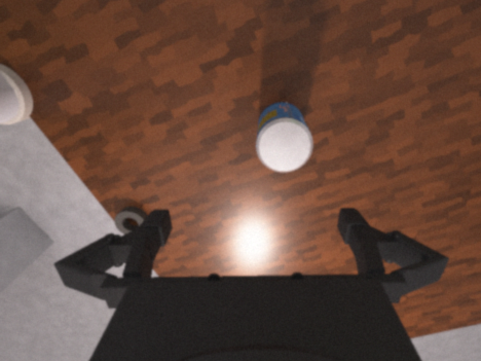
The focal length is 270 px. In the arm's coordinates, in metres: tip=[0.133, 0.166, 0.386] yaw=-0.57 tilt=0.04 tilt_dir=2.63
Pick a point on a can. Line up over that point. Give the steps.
Can: pixel (283, 138)
Spot straight below the gripper: (262, 109)
Offset right in the picture ≈ 0.028 m
Offset up in the picture ≈ -0.012 m
Picture right, in the arm's axes = (cos(yaw), sin(yaw)) = (cos(-0.57), sin(-0.57)) = (0.842, -0.540)
Picture up, in the arm's axes = (-sin(yaw), cos(yaw)) = (0.540, 0.842)
Move = offset right * picture right + offset up * picture up = 0.028 * (0.842, -0.540) + (-0.012) * (0.540, 0.842) = (0.017, -0.025) m
Target = tip + move = (0.133, 0.166) + (0.017, -0.025) = (0.150, 0.141) m
Distance to move = sqrt(0.017^2 + (-0.025)^2) = 0.030 m
Lined up to begin with (within 0.02 m)? 0.030 >= 0.02, so no
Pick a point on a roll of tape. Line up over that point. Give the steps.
Roll of tape: pixel (128, 213)
Spot straight below the gripper: (262, 109)
Offset right in the picture ≈ -0.249 m
Offset up in the picture ≈ -0.191 m
Picture right, in the arm's axes = (cos(yaw), sin(yaw)) = (cos(-0.57), sin(-0.57)) = (0.842, -0.540)
Picture up, in the arm's axes = (-sin(yaw), cos(yaw)) = (0.540, 0.842)
Move = offset right * picture right + offset up * picture up = -0.249 * (0.842, -0.540) + (-0.191) * (0.540, 0.842) = (-0.313, -0.026) m
Target = tip + move = (0.133, 0.166) + (-0.313, -0.026) = (-0.180, 0.140) m
Distance to move = sqrt((-0.313)^2 + (-0.026)^2) = 0.314 m
Lined up to begin with (within 0.02 m)? 0.314 >= 0.02, so no
